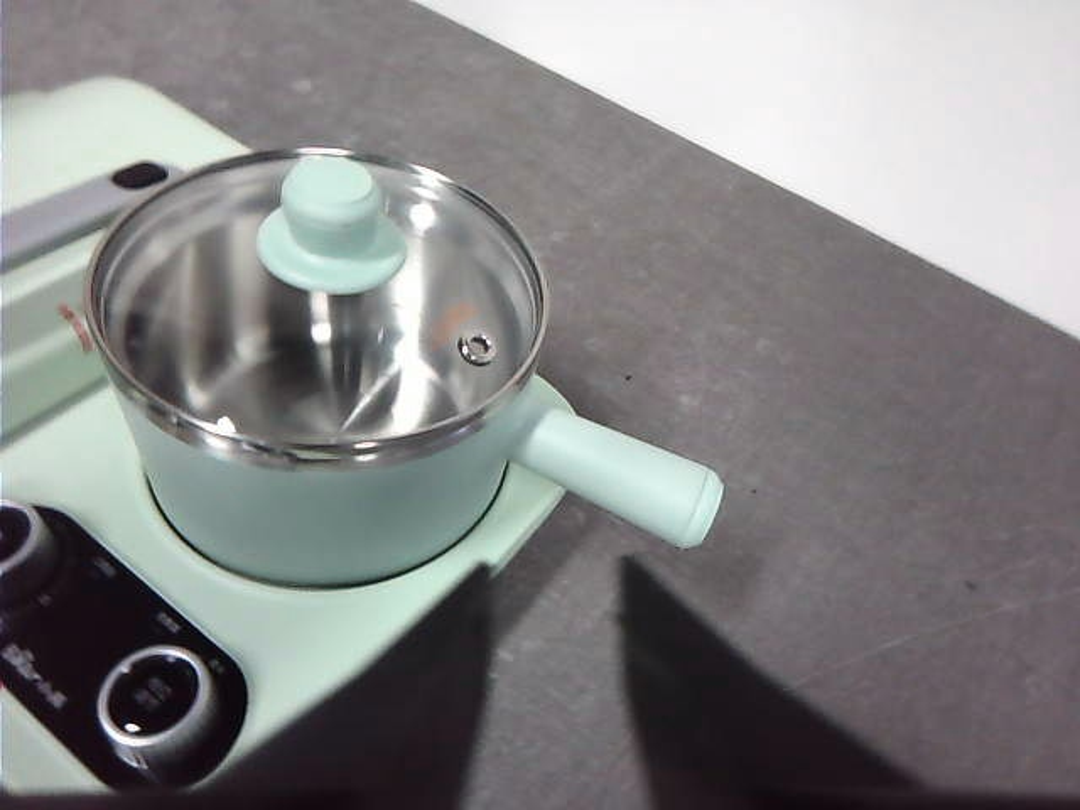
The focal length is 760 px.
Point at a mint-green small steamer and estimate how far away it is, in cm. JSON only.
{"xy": [316, 319], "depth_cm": 26.2}
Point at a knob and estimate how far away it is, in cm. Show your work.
Pixel: (159, 696)
Edge pixels: (128, 655), (188, 755)
Apparent size = √((188 - 128)² + (755 - 655)²) = 117 px
True size ≈ 3.7 cm
Distance from the camera = focal length × true size / apparent size = 760 × 3.7 / 117 = 24.0 cm
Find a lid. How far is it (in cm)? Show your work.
Pixel: (350, 313)
Edge pixels: (88, 305), (544, 305)
Apparent size = 544 - 88 = 456 px
True size ≈ 15.3 cm
Distance from the camera = focal length × true size / apparent size = 760 × 15.3 / 456 = 25.5 cm
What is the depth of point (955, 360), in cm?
55.1
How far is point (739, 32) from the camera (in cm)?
61.9
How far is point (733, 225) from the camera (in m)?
0.612
